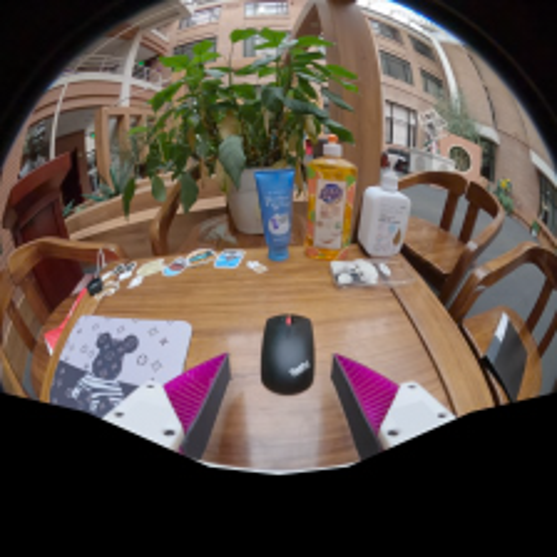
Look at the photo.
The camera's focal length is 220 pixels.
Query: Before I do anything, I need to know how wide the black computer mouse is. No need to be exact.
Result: ~5 centimeters
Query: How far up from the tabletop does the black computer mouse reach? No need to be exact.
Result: ~3 centimeters
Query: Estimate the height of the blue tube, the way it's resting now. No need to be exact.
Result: ~15 centimeters
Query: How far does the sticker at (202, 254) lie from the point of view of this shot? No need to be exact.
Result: ~42 centimeters
